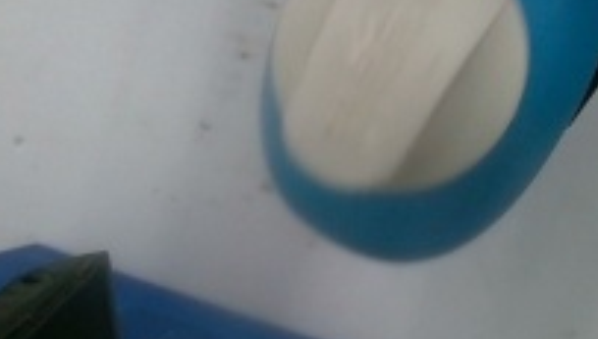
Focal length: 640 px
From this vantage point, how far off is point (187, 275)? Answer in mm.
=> 394
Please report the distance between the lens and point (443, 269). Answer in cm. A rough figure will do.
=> 37
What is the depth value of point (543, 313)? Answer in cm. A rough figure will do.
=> 36
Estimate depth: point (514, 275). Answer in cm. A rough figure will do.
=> 36
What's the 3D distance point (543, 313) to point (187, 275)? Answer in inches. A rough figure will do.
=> 8
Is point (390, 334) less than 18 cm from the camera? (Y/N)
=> N.
